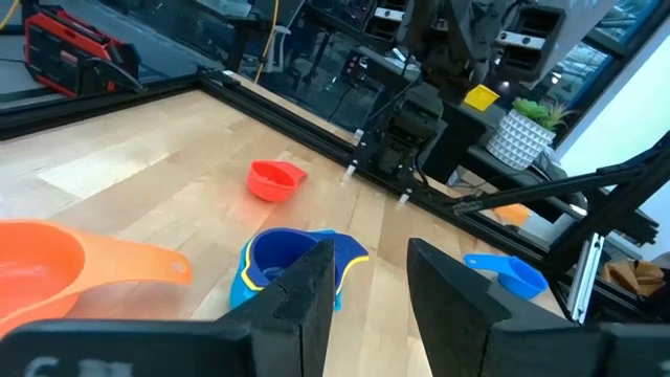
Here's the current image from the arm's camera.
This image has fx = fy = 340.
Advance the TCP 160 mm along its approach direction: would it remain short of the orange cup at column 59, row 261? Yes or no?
no
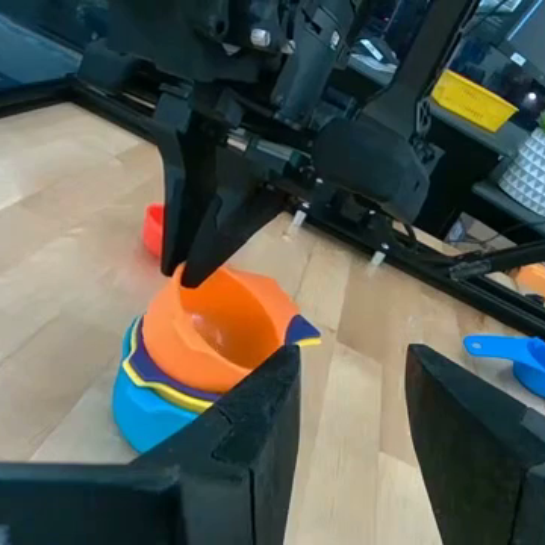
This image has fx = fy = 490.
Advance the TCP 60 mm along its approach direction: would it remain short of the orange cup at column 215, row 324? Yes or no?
yes
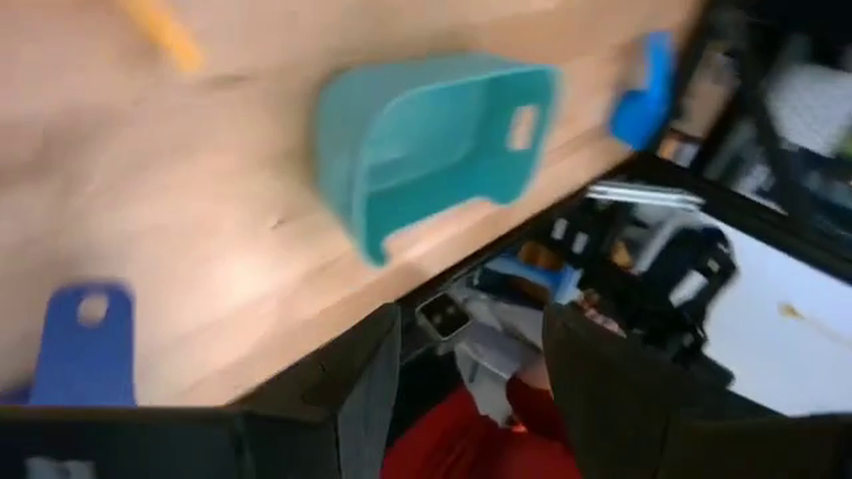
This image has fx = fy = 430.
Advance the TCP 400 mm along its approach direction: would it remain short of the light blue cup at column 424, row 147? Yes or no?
no
